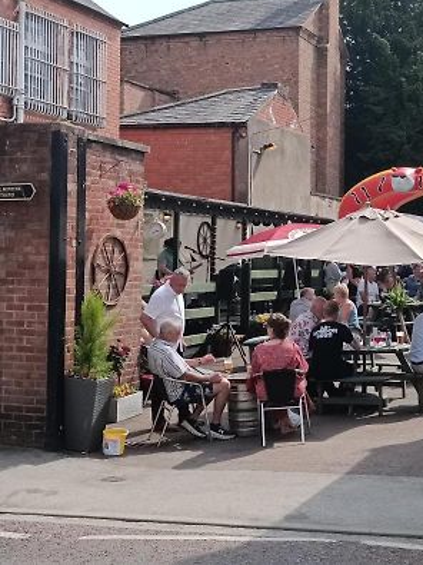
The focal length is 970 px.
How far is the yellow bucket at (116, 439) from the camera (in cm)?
946.5
